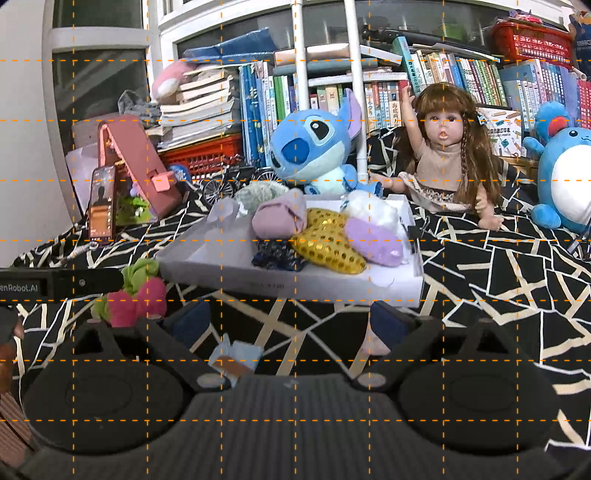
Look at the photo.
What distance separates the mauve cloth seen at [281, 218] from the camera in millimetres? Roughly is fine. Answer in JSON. {"result_mm": 289}
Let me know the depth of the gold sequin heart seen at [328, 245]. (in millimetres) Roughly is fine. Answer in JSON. {"result_mm": 273}
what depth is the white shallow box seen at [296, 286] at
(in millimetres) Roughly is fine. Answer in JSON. {"result_mm": 259}
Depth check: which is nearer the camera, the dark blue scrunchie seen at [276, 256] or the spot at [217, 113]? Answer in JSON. {"result": "dark blue scrunchie seen at [276, 256]"}
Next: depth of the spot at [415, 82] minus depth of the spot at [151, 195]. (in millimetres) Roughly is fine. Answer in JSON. {"result_mm": -75}
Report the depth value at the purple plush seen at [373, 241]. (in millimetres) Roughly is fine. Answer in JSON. {"result_mm": 266}
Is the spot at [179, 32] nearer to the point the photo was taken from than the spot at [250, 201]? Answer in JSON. {"result": false}
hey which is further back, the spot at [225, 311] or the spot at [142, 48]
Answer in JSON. {"result": "spot at [142, 48]"}
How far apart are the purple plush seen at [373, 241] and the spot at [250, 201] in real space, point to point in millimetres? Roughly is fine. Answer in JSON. {"result_mm": 168}
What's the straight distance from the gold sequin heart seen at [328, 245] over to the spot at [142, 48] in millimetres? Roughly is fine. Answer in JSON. {"result_mm": 928}
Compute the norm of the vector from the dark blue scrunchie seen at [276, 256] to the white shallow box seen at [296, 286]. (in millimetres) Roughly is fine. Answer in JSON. {"result_mm": 52}
